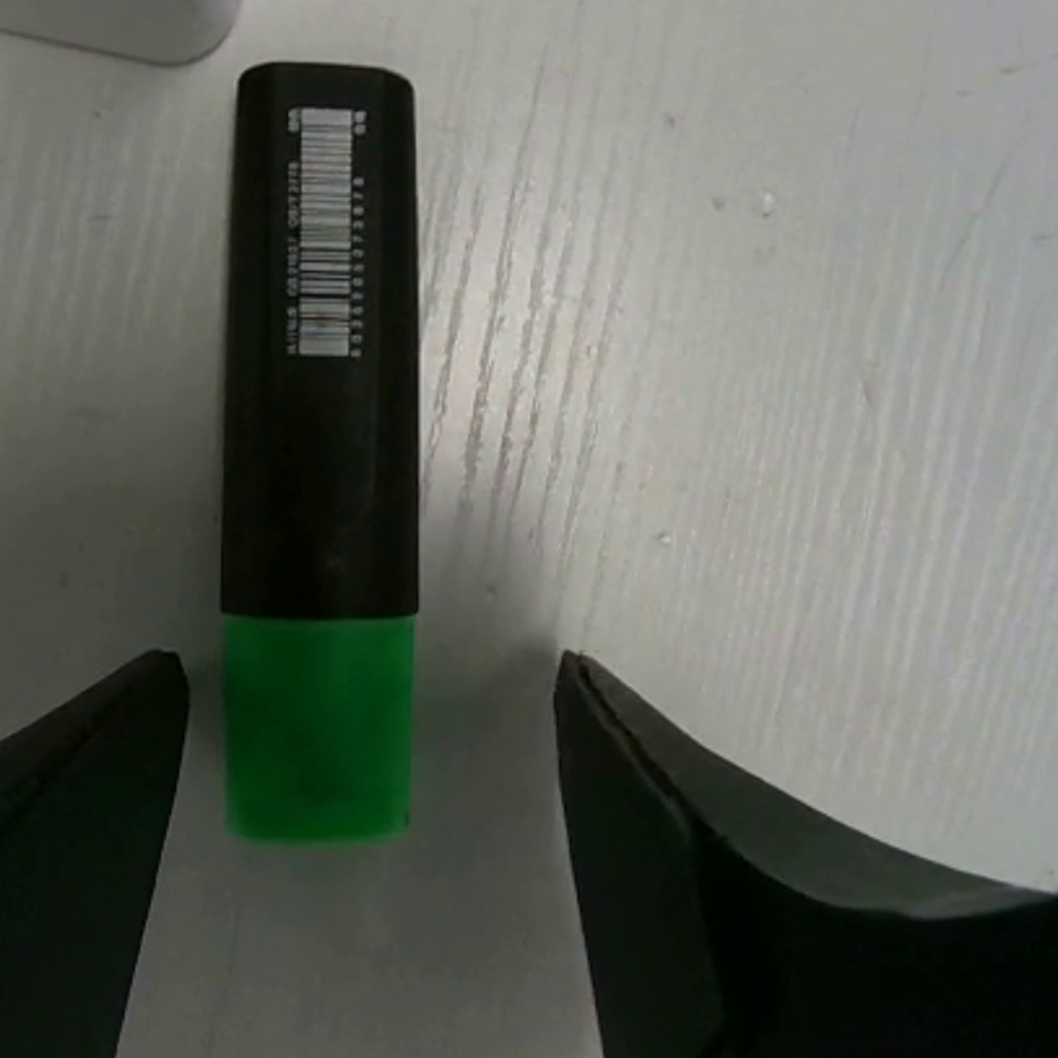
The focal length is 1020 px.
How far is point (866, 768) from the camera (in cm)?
16.5
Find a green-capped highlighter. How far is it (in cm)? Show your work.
Pixel: (321, 313)
Opposite edges: (319, 66), (319, 840)
Size in the image = 840 - 66 = 774 px
Physical size: about 10.3 cm
Distance = focal length * physical size / size in the image = 1020 * 10.3 / 774 = 13.6 cm
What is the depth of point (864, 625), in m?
0.161
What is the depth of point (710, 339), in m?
0.153
